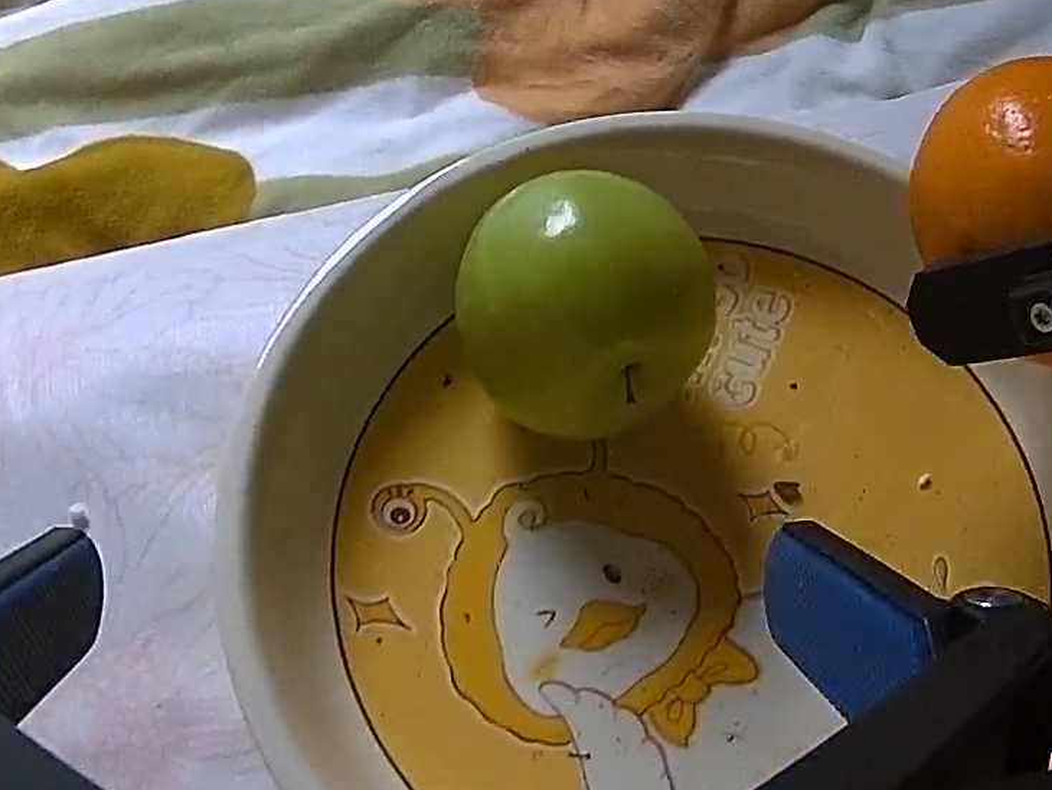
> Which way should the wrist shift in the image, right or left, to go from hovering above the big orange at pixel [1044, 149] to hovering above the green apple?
left
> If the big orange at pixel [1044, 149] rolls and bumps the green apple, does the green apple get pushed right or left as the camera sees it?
left
